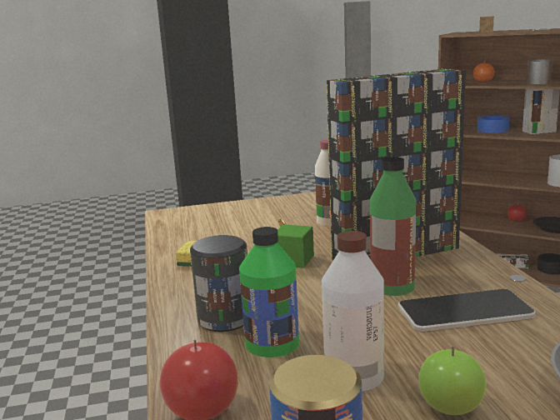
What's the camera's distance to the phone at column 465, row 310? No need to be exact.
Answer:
Depth: 79cm.
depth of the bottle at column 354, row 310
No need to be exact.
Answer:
62cm from the camera.
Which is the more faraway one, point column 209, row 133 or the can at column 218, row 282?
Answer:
Point column 209, row 133 is the more distant one.
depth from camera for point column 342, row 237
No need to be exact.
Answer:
The depth is 63cm.
